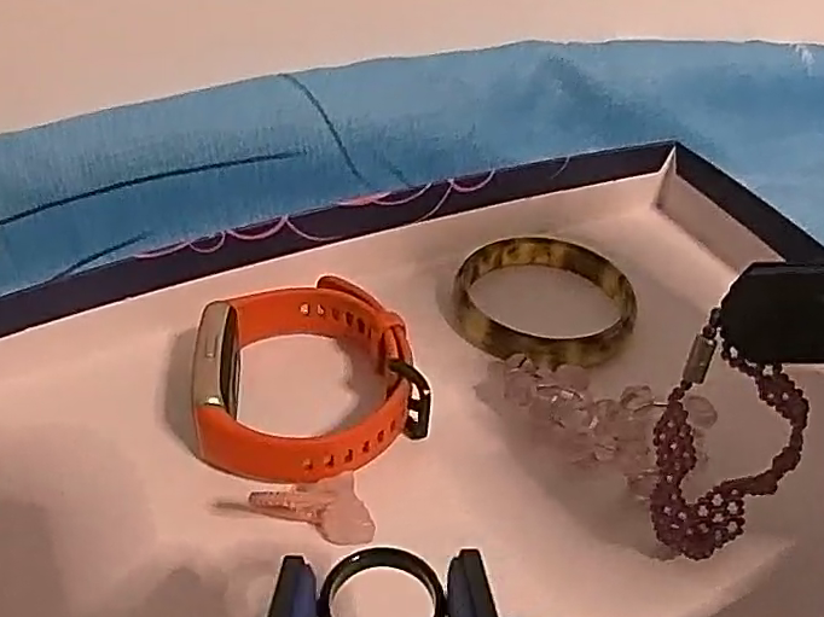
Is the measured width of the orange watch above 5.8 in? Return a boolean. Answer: False
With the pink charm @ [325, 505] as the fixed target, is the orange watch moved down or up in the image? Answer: down
